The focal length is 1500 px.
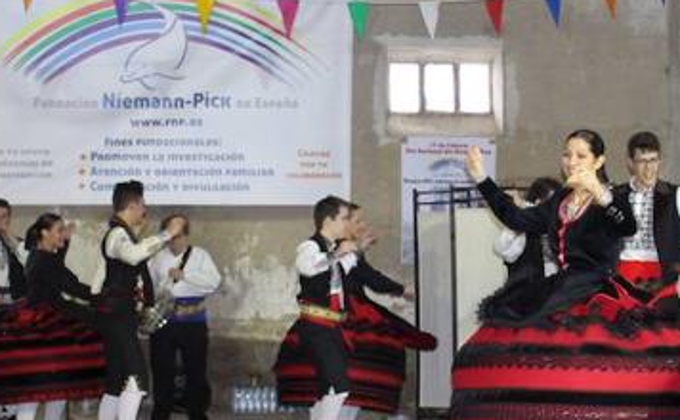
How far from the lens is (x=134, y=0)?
37.6ft

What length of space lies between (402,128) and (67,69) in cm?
257

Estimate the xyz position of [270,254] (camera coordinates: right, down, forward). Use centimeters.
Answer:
(-54, 35, 1173)

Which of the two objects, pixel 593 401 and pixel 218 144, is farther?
pixel 218 144

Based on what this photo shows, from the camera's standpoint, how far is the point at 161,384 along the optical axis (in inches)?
427

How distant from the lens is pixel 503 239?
7.60 metres

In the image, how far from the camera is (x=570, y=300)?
17.0 ft

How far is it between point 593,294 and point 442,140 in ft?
21.7

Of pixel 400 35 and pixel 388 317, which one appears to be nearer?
pixel 388 317

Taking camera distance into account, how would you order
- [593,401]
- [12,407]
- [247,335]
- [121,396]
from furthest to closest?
[247,335]
[12,407]
[121,396]
[593,401]

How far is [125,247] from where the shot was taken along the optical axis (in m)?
7.96

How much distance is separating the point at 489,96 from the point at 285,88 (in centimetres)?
168

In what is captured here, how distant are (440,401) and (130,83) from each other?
3.36 metres

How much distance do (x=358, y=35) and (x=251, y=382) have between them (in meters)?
2.82

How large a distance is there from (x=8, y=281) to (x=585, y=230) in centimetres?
573

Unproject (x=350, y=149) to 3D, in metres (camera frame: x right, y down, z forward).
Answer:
(0.08, -0.46, 11.62)

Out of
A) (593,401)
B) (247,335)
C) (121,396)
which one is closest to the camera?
(593,401)

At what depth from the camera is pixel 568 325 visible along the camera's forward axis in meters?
5.06

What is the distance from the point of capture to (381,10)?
11.8 meters

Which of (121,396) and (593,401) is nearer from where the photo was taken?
(593,401)

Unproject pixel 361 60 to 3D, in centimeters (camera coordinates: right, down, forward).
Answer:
(17, -117, 1177)

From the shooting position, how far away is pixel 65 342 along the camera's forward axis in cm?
877

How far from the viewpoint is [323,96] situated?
37.7 feet
